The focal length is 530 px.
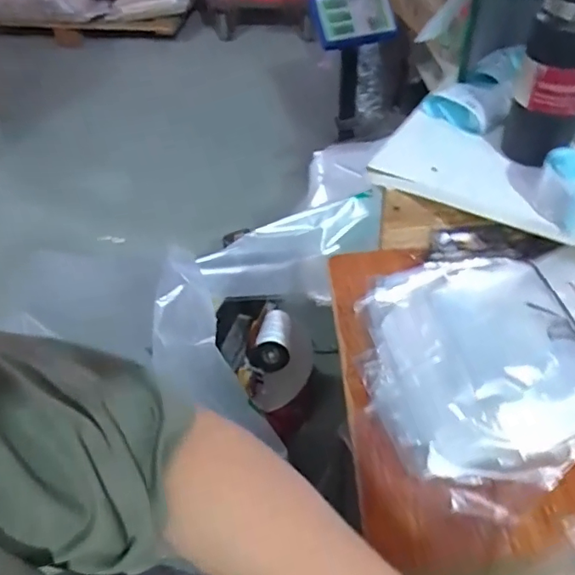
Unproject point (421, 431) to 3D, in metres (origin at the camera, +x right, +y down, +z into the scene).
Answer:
(0.131, 0.140, 0.514)

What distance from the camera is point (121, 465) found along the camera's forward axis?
279mm

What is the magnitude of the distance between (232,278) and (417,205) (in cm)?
37.8

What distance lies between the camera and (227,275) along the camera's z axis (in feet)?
2.997

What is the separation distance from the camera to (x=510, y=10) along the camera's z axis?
0.651 metres

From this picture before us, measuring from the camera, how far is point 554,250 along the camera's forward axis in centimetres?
60.9

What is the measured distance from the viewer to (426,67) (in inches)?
64.57

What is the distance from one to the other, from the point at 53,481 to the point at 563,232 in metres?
0.527

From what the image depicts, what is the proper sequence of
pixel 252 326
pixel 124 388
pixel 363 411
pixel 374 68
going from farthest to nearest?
pixel 374 68
pixel 252 326
pixel 363 411
pixel 124 388

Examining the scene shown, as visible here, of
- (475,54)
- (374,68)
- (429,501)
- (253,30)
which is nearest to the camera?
(429,501)

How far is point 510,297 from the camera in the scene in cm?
56.0

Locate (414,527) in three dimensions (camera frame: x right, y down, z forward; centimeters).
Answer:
(11.7, 21.7, 48.8)

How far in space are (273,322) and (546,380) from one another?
0.504m

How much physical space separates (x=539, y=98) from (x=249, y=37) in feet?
6.472

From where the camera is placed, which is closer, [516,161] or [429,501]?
[429,501]

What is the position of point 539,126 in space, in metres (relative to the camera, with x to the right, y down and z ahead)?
(0.295, -0.188, 0.587)

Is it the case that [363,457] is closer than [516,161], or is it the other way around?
[363,457]

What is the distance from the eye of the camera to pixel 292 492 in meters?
0.306

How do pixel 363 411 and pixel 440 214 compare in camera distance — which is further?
pixel 440 214

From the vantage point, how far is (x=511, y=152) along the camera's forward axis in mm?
624

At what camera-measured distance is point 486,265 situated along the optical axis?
621 millimetres

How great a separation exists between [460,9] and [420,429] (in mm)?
506

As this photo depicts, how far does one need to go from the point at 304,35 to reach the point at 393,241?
1.767 m
